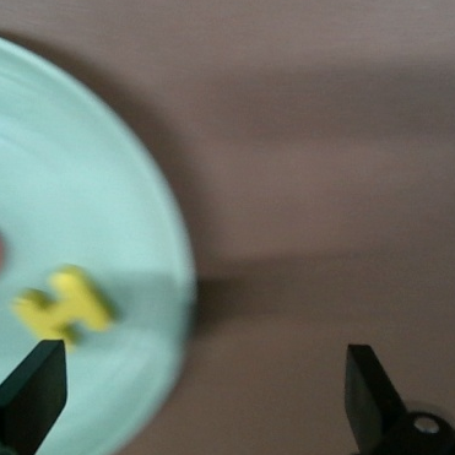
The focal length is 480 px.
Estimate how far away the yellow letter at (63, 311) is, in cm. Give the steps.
Real size ≈ 3.3 cm
Edge pixels: (34, 336), (96, 286)
Size in the image = sqrt((96 - 34)^2 + (336 - 286)^2) = 80 px
Depth = focal length * real size / size in the image = 480 * 3.3 / 80 = 19.8 cm
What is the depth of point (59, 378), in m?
0.145
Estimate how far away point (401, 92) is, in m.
0.195
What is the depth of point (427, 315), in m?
0.223
